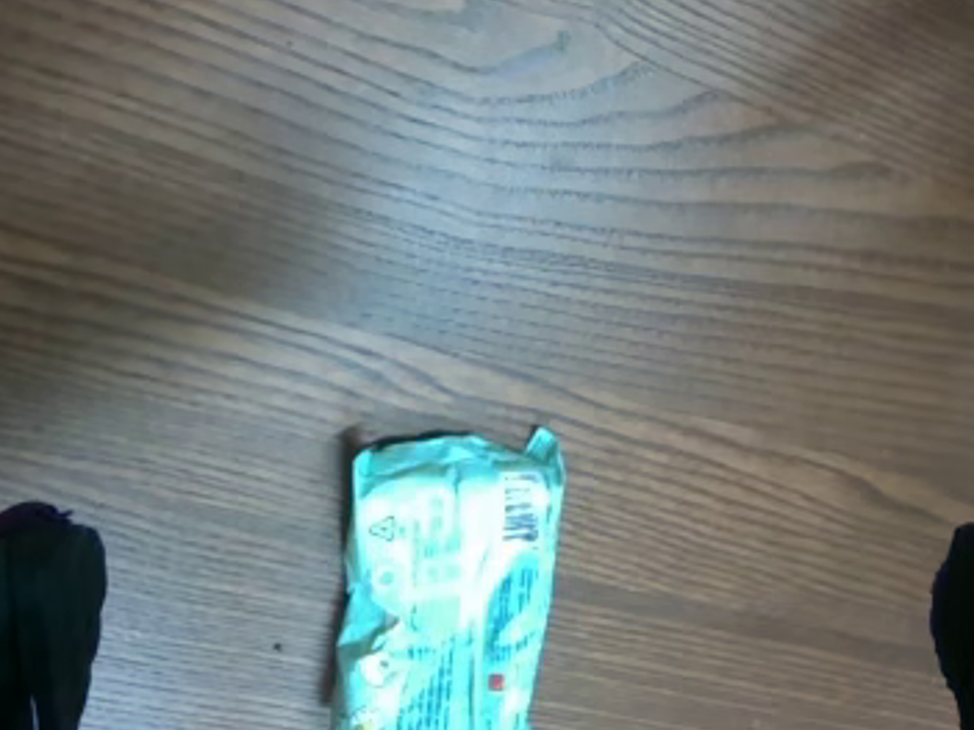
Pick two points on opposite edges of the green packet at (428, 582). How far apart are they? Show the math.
Actual size ≈ 7.1 cm
Opposite edges: (349, 575), (551, 594)
Size in the image = √((551 − 349)² + (594 − 575)²) = 203 px
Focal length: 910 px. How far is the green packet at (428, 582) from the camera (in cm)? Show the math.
Depth = focal length × actual size ÷ size in the image = 910 × 7.1 ÷ 203 = 31.8 cm
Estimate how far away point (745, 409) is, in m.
0.358
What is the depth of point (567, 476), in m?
0.340
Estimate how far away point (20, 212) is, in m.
0.277
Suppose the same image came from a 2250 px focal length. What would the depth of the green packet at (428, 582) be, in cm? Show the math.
Depth = focal length × actual size ÷ size in the image = 2250 × 7.1 ÷ 203 = 78.7 cm
